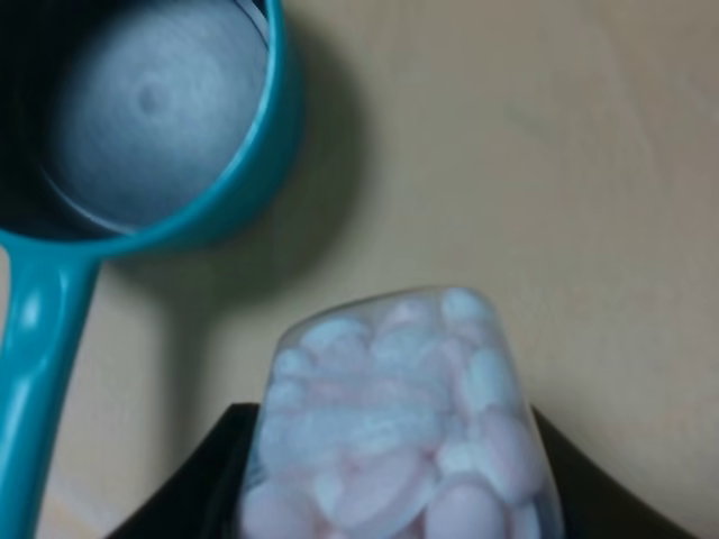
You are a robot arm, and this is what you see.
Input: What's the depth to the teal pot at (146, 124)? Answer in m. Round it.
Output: 0.23 metres
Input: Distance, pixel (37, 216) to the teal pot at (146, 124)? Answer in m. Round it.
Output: 0.05 metres
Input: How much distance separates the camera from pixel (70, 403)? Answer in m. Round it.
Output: 0.24 metres
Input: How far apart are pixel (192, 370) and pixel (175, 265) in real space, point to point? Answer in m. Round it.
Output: 0.04 metres
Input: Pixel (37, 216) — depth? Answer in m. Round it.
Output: 0.20 metres
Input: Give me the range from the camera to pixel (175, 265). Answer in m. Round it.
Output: 0.23 metres
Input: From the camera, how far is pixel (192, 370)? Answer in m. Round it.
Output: 0.23 metres
